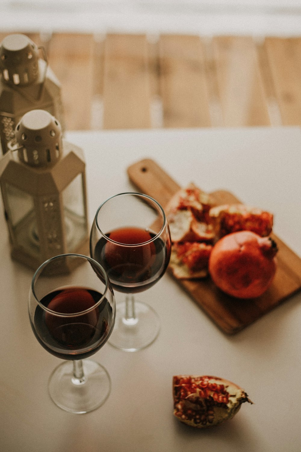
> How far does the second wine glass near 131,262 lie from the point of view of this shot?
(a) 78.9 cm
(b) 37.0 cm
a
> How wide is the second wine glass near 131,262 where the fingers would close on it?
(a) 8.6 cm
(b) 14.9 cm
a
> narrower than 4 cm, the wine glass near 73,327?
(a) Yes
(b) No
b
